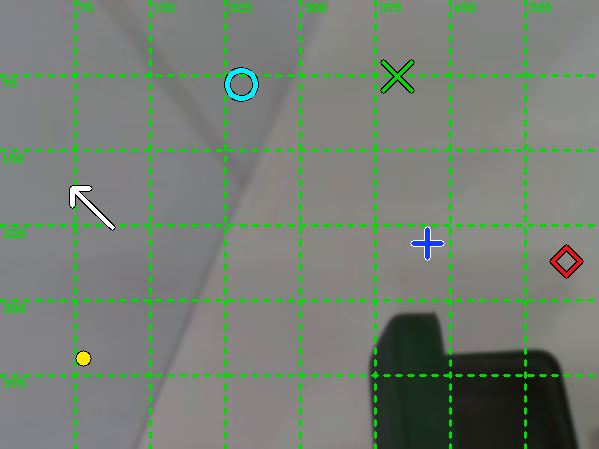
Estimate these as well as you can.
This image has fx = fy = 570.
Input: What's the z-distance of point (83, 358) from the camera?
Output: 36.9 cm
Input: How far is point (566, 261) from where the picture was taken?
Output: 35.1 cm
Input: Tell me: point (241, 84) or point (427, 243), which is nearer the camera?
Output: Point (427, 243)
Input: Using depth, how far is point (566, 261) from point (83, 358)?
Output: 30.8 cm
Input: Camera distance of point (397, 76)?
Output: 51.5 cm
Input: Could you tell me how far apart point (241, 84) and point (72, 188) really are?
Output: 20.4 cm
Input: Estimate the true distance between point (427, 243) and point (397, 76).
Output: 18.7 cm
